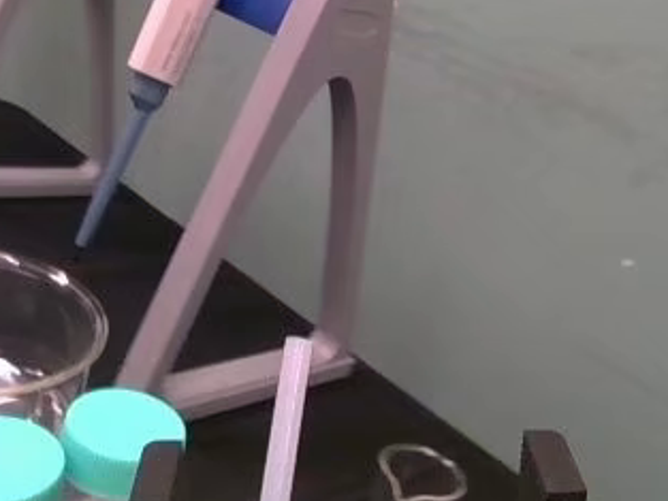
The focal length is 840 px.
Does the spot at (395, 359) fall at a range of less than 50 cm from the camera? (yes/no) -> no
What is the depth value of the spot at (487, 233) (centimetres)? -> 79.2 cm
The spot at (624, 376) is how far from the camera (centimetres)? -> 71.8 cm
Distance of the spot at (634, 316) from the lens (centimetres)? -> 70.6 cm
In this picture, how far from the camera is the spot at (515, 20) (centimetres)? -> 74.6 cm
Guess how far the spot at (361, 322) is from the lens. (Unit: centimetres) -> 91.6 cm
